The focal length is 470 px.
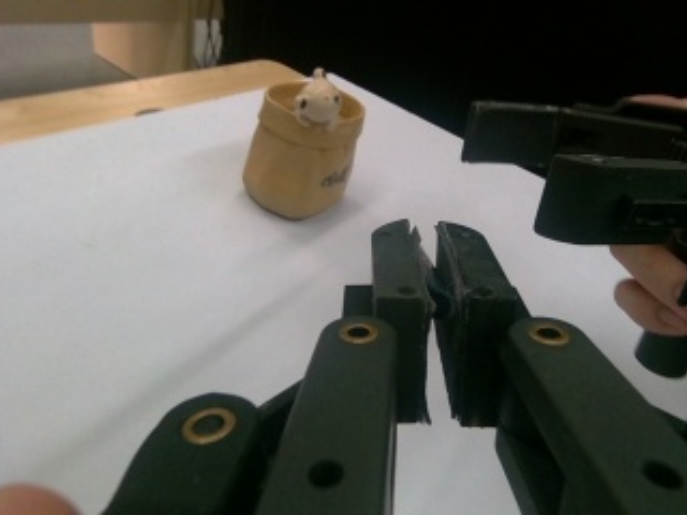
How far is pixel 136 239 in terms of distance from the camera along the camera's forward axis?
299 millimetres

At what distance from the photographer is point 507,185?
48.0 cm

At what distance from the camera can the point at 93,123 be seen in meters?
0.428

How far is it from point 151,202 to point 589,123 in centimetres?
27.5

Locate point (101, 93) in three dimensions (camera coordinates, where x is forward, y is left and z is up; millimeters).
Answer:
(475, 236, 162)

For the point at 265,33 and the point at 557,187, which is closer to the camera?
the point at 557,187

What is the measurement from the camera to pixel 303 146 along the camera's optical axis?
12.43 inches

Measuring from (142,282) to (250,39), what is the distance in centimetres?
134.7

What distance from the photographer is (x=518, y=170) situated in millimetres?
514

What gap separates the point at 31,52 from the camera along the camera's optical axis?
2010mm

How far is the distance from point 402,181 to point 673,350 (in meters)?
0.282

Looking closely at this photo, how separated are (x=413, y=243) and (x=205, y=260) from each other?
0.726 feet

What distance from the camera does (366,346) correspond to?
0.230ft

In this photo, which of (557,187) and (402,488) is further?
(402,488)

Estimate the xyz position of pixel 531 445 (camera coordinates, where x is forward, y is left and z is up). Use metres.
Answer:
(0.074, -0.031, -0.031)

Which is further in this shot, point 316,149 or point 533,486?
point 316,149

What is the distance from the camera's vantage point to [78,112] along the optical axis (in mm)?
437
